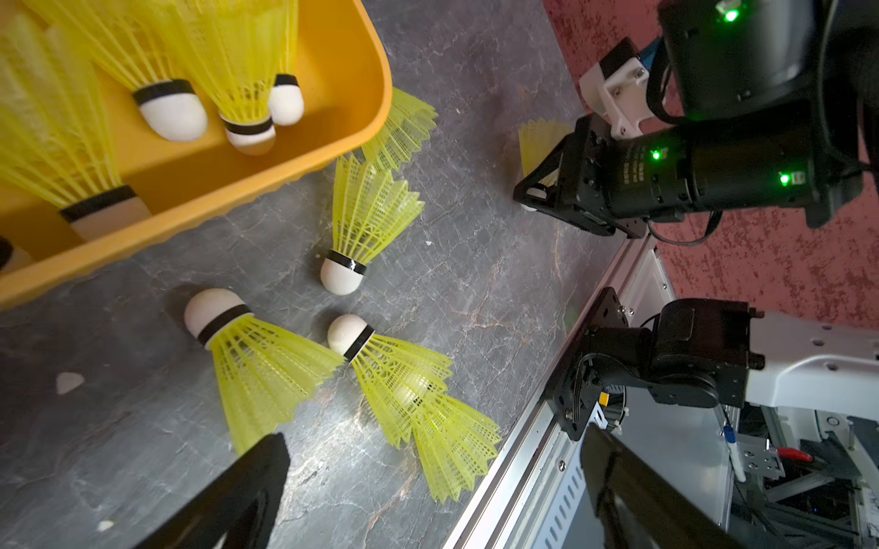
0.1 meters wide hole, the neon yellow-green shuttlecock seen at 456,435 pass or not Yes.
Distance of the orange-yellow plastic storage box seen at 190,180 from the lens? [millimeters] 173 millimeters.
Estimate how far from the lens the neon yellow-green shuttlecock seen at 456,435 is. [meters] 0.21 meters.
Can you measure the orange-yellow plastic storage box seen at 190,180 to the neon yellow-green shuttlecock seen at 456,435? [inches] 9 inches.
